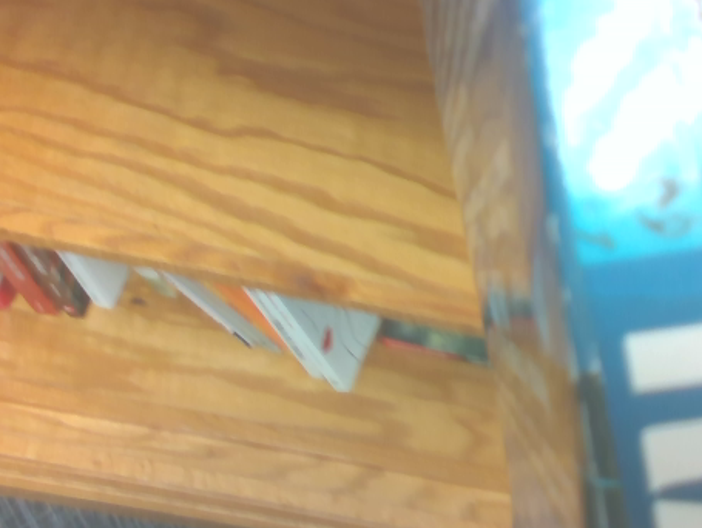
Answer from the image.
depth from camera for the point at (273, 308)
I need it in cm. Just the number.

86

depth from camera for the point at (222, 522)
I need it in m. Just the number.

0.93

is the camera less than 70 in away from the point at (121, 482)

yes

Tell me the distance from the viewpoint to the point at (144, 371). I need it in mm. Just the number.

933

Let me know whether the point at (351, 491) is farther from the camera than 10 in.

yes

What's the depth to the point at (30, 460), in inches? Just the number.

35

